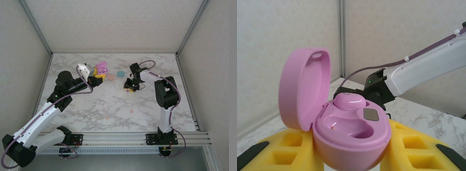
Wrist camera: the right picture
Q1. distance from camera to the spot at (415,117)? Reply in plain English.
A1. The depth is 619 millimetres.

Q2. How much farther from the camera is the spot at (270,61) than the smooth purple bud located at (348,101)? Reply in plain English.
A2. Close to 462 millimetres.

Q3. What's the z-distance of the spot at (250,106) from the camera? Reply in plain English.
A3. Close to 537 millimetres.

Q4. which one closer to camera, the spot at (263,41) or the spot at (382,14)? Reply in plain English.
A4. Going with the spot at (263,41).

